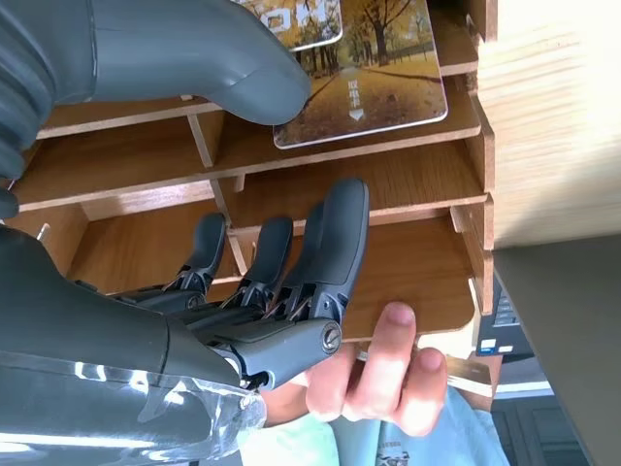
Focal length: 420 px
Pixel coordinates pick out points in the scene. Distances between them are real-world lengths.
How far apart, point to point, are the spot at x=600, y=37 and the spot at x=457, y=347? 419 mm.
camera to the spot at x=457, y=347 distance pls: 553 mm.
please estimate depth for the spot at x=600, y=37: 221 mm.
